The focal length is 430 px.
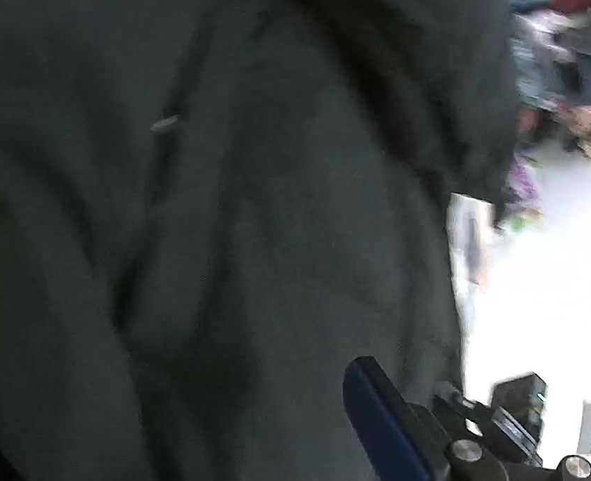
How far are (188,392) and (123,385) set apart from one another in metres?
0.038

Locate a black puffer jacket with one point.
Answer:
(206, 147)

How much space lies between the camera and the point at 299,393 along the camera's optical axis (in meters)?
0.172

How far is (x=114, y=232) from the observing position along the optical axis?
116 millimetres

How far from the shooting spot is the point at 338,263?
224 millimetres

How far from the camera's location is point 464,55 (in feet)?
1.015

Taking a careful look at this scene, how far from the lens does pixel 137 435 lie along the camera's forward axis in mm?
91

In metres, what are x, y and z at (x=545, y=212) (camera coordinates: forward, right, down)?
(2.122, 1.417, -0.151)

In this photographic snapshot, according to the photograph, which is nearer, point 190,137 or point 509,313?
point 190,137

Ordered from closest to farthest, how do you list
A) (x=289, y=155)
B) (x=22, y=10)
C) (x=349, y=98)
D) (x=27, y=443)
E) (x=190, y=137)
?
(x=27, y=443)
(x=22, y=10)
(x=190, y=137)
(x=289, y=155)
(x=349, y=98)

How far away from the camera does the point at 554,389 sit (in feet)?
5.670

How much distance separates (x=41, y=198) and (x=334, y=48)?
9.76 inches

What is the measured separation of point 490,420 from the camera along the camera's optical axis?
15.13 inches

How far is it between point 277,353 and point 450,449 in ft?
0.316

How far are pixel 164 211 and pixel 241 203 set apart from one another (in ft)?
0.134

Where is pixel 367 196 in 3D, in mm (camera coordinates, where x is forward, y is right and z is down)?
(275, 47, -28)

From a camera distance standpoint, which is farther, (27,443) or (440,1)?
(440,1)

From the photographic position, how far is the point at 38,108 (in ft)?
0.312
